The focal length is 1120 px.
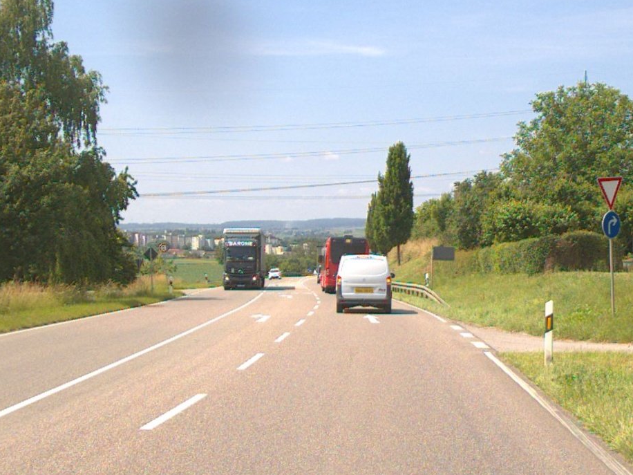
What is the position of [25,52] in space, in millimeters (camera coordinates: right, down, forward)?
(-13250, -8052, 52396)

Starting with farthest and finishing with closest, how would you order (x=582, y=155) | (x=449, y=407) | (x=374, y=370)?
(x=582, y=155), (x=374, y=370), (x=449, y=407)

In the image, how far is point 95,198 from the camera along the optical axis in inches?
2159

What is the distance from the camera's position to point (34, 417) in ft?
37.9

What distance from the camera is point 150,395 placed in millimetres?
13615

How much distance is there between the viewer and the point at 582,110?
7435cm

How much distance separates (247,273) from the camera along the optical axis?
3026 inches

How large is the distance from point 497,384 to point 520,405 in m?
2.33

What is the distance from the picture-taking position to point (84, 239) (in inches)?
1983

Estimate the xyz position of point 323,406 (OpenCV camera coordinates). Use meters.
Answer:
(0.08, 1.80, 12.47)

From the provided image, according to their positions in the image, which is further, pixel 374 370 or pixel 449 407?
pixel 374 370

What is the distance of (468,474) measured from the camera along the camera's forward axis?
8.38 metres

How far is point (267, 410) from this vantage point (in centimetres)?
1197

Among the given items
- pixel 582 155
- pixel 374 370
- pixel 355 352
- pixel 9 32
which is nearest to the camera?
pixel 374 370

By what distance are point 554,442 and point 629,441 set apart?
35.7 inches

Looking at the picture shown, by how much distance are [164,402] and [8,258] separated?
99.4 ft

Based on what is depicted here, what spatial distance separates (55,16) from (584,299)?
110ft

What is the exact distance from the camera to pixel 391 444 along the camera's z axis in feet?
32.2

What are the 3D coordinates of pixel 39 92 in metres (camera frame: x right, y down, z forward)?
(-13.10, -6.51, 54.18)

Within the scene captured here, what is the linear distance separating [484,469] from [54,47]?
159 ft

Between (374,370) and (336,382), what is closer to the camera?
(336,382)

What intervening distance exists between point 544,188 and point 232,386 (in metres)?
58.6

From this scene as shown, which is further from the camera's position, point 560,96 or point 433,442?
point 560,96
